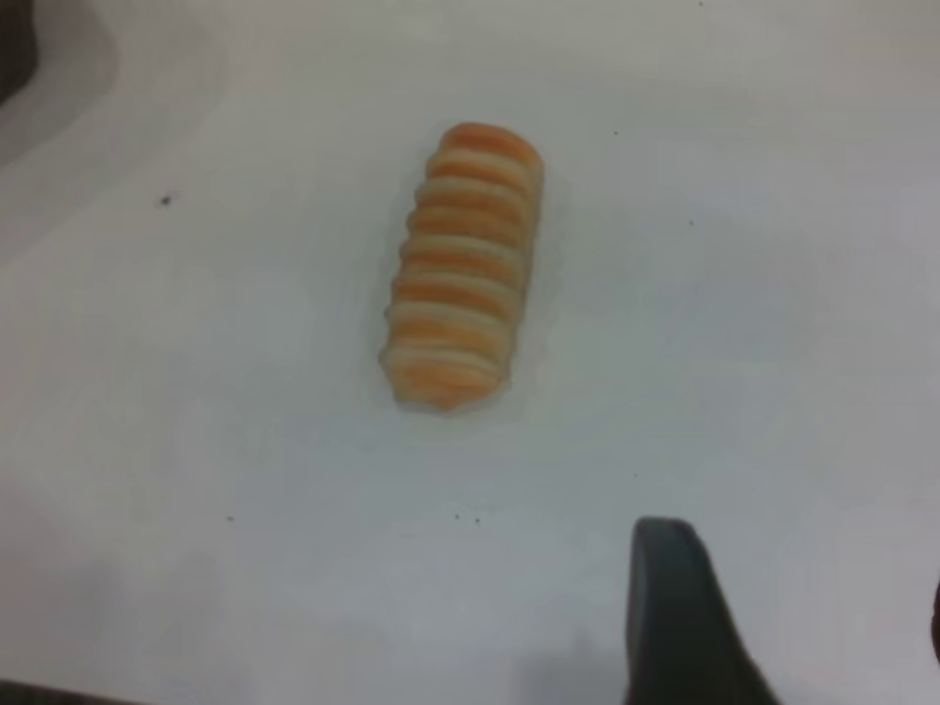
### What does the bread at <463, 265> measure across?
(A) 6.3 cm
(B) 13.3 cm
A

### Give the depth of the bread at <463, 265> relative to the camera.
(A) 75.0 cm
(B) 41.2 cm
B

